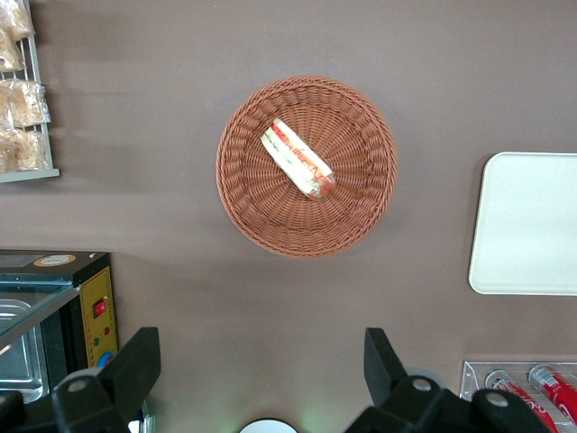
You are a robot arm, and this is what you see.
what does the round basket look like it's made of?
it looks like it's made of woven brown wicker.
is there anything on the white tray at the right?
no, it's empty
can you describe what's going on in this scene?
a robot gripper is over a grey-brown surface with a round basket holding a wrapped sandwich in the middle. there's a rack of packaged food at the top left, a black and yellow machine below it, and a white tray on the right. some red cans sit in a clear container at the bottom right.
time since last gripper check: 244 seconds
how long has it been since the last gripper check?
244 seconds
How far should the end effector advance along its axis to be level with the basket at (x=239, y=207)?
43.8 cm
which way to nudge the arm for the sandwich at (x=297, y=160), left or right
Right
Determine the left-right offset of the basket at (x=239, y=207) from the fingertips.
7.3 cm left
